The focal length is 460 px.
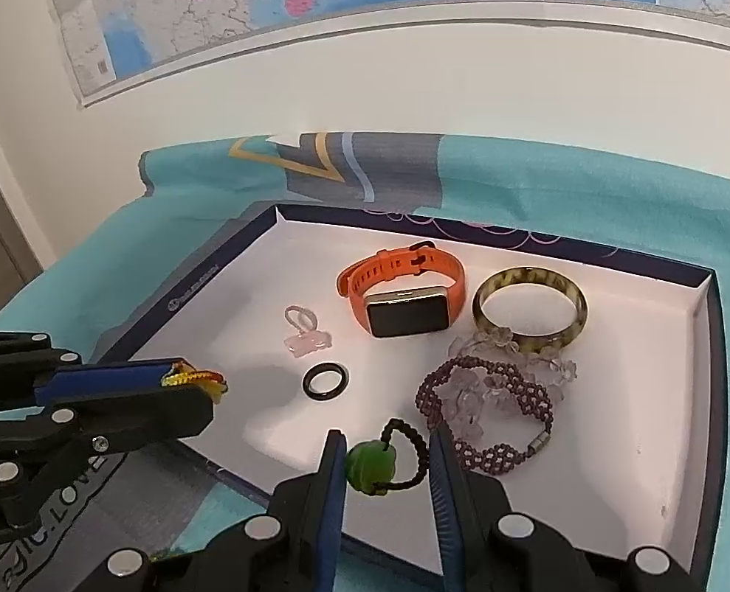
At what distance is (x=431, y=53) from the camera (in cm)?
31.0

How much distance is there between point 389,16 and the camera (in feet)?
1.003

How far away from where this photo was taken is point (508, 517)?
0.075 m

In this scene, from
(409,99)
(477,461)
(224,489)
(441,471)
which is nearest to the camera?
(441,471)

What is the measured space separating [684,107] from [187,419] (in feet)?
1.089

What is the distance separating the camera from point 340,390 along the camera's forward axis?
21.6 cm

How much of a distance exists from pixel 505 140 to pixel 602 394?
0.695 ft

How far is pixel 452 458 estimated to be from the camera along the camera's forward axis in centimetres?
10.0

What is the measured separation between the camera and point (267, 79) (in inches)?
15.91

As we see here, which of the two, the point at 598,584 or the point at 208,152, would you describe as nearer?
the point at 598,584

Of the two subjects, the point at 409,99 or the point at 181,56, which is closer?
the point at 409,99

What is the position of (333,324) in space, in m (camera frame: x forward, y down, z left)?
(0.257, 0.016, 0.018)

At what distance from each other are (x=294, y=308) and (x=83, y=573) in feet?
0.640

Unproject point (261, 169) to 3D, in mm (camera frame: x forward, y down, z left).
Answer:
(453, -133, 108)

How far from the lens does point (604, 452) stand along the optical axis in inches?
6.33

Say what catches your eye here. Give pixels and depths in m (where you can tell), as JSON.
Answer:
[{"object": "yellow-green woven ring", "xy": [195, 377]}, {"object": "mottled bangle", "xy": [531, 305]}, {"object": "orange watch", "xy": [405, 290]}, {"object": "shallow white tray", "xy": [634, 486], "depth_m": 0.145}, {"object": "purple beaded bracelet", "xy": [486, 412]}, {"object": "black ring", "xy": [325, 382]}]

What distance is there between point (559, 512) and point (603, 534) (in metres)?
0.020

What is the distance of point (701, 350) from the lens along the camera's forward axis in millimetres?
177
